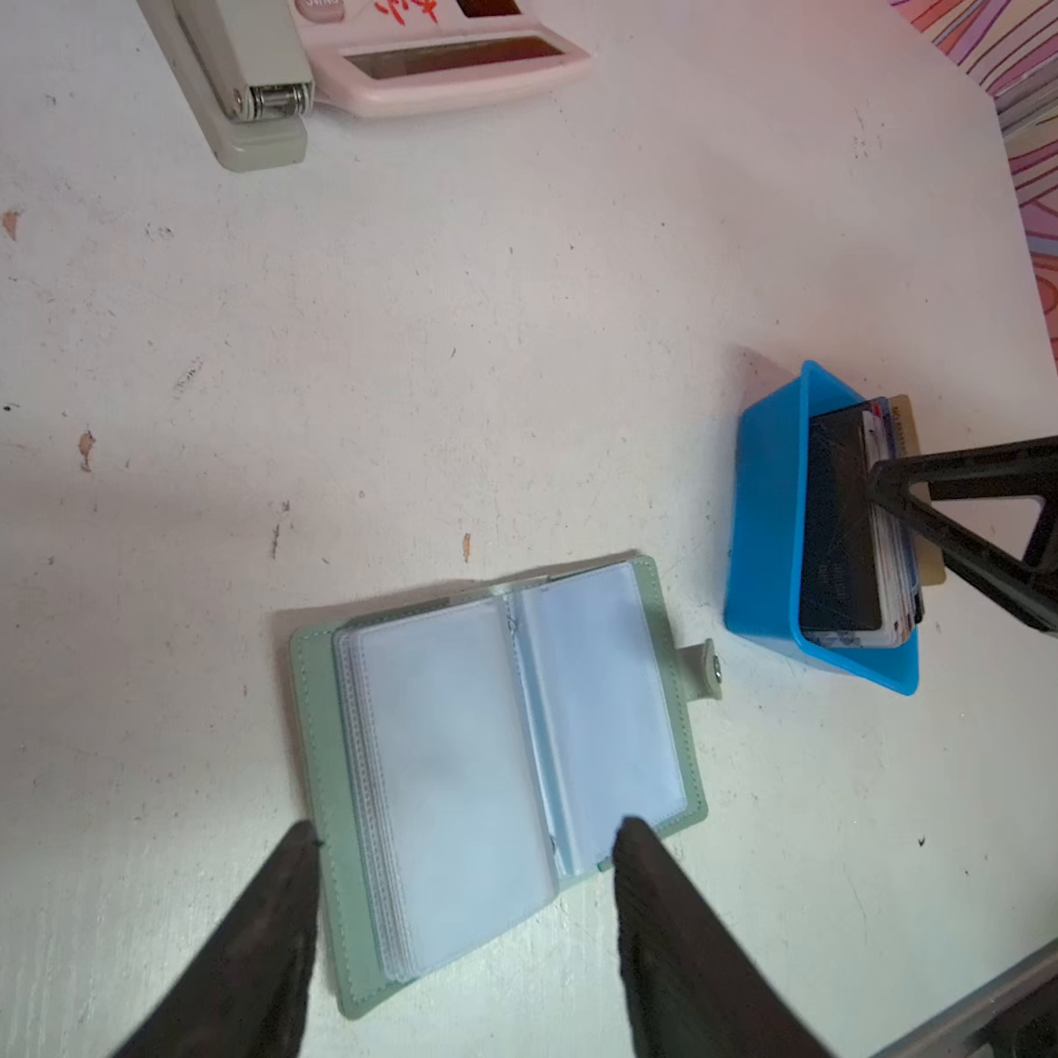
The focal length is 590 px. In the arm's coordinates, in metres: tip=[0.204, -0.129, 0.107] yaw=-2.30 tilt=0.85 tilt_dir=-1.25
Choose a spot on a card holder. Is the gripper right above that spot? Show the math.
Card holder: at (496, 769)
Where the gripper would land: (309, 781)
Offset right in the image ≈ 0.060 m
Offset up in the image ≈ -0.001 m
Image right, in the arm's axes = (cos(yaw), sin(yaw)) = (cos(-2.30), sin(-2.30)) = (-0.666, -0.746)
Image up, in the arm's axes = (-sin(yaw), cos(yaw)) = (0.746, -0.666)
Move = offset right × image right + offset up × image up = 0.060 × (-0.666, -0.746) + (-0.001) × (0.746, -0.666) = (-0.041, -0.044) m
New position = tip + move = (0.204, -0.129) + (-0.041, -0.044) = (0.163, -0.173) m
Distance to move = √((-0.041)² + (-0.044)²) = 0.060 m
Lined up (within 0.02 m)? 0.060 ≥ 0.02, so no
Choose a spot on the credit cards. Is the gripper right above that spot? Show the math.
Credit cards: at (840, 540)
Where the gripper would land: (309, 781)
Offset right in the image ≈ 0.228 m
Offset up in the image ≈ 0.081 m
Image right, in the arm's axes = (cos(yaw), sin(yaw)) = (cos(-2.30), sin(-2.30)) = (-0.666, -0.746)
Image up, in the arm's axes = (-sin(yaw), cos(yaw)) = (0.746, -0.666)
Move = offset right × image right + offset up × image up = 0.228 × (-0.666, -0.746) + 0.081 × (0.746, -0.666) = (-0.091, -0.224) m
New position = tip + move = (0.204, -0.129) + (-0.091, -0.224) = (0.113, -0.353) m
Distance to move = √((-0.091)² + (-0.224)²) = 0.242 m
Lined up (within 0.02 m)? 0.242 ≥ 0.02, so no
